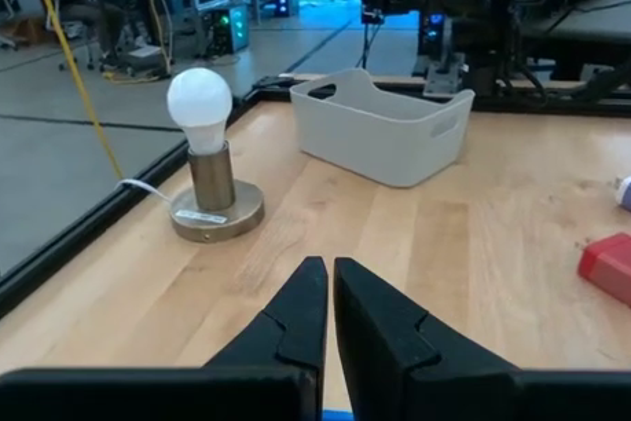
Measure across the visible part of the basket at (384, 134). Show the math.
Real span ≈ 20.5 cm
Edge pixels: (294, 112), (461, 143)
Span in pixels = √((461 - 294)² + (143 - 112)²) = 170 px
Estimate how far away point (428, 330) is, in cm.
6.9
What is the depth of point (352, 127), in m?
0.51
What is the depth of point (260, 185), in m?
0.53
